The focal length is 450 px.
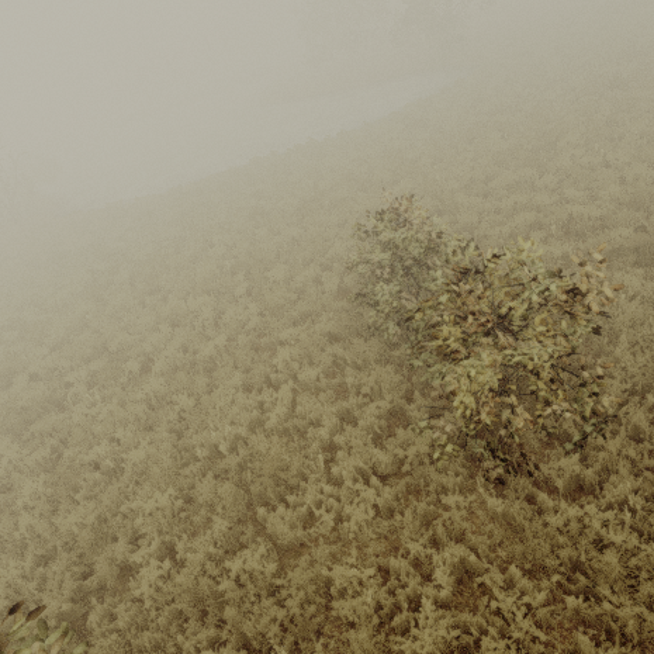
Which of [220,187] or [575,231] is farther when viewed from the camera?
[220,187]

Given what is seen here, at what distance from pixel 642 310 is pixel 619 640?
4.67m

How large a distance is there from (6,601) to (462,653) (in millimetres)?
5555

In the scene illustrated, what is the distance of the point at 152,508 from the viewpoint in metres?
6.36

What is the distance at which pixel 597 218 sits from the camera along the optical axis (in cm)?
1036

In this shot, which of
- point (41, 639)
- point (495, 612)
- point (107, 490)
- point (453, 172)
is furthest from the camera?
point (453, 172)

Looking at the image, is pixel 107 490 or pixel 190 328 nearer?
pixel 107 490

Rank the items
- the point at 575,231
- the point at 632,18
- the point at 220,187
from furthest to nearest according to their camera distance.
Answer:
the point at 632,18 > the point at 220,187 > the point at 575,231

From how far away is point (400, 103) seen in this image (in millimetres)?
25478

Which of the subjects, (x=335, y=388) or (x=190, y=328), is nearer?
(x=335, y=388)

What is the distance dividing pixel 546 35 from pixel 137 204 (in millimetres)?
25941

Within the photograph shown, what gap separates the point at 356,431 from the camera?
6.91m

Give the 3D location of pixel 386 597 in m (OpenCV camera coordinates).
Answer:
(0.60, 2.86, 5.17)

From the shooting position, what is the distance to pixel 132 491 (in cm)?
715

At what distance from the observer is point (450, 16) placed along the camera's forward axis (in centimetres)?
3190

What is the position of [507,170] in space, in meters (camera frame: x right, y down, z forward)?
(5.07, -4.49, 12.94)

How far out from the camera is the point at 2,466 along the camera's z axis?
7795mm

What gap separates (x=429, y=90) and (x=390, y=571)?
1065 inches

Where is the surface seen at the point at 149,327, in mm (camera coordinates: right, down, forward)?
(-4570, -22, 11230)

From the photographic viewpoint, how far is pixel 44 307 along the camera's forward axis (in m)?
13.3

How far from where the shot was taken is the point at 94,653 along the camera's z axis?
16.7 feet
